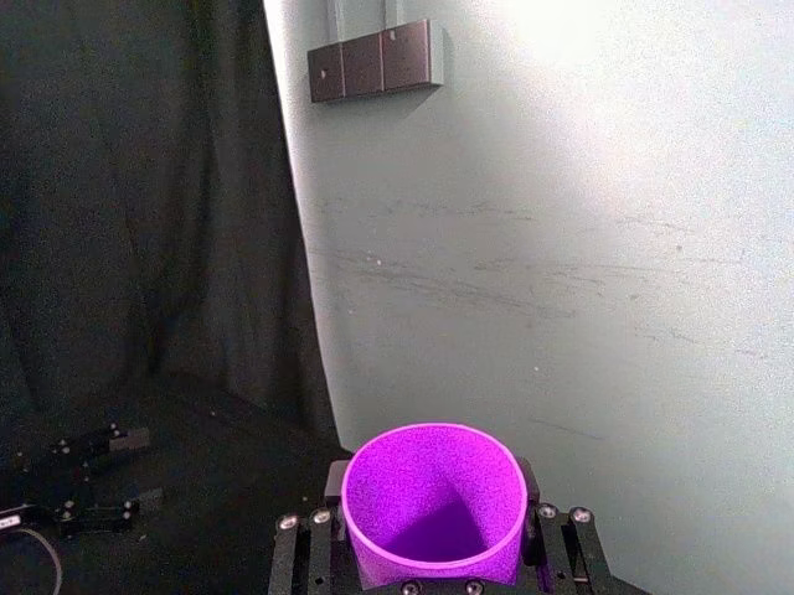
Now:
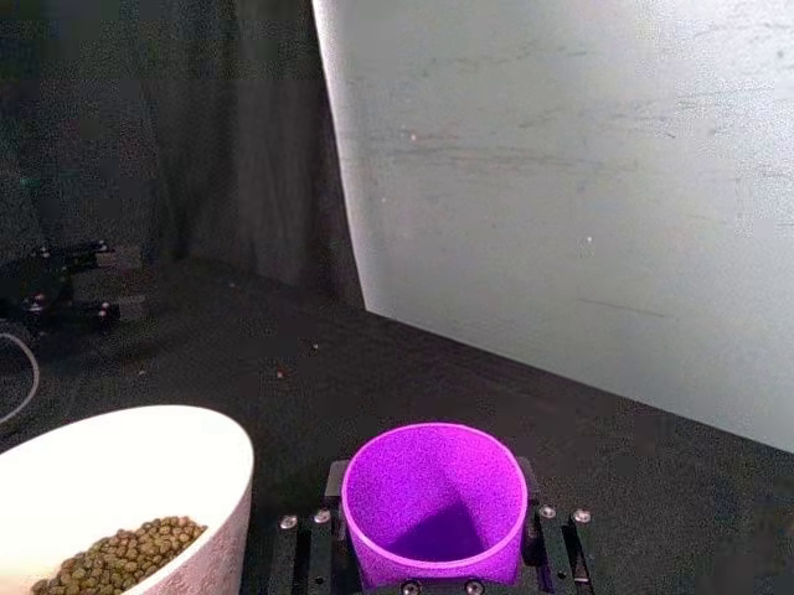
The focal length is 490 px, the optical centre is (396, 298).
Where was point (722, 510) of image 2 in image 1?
out of view
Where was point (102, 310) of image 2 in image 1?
[126, 512]
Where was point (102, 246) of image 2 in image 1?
[114, 431]
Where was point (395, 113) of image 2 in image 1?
[362, 239]
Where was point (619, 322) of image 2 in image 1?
[564, 441]
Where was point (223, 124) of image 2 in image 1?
[200, 245]
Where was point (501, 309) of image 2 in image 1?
[460, 420]
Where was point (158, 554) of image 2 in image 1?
out of view
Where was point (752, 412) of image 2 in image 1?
[676, 525]
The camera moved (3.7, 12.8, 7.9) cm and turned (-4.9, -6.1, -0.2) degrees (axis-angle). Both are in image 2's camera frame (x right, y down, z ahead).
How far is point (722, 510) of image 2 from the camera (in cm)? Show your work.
In image 1: out of view, so can't triangulate
Depth ~ 27.0 cm
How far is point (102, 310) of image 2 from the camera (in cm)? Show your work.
In image 1: (126, 512)
Lens distortion: small
Without the rotation = (126, 512) rotated by (4.9, 6.1, 0.2) degrees = (197, 454)
Disparity in y = 454 - 310 = 144 px
Pixels from centre = 454 - 298 = 156 px
Depth = (focal length * move down - pixels from centre * move ahead) / disparity = (490 * 12.8 - 156 * 7.9) / 144 = (6272 - 1232.4) / 144 = 5039.6 / 144 = 35.0 cm
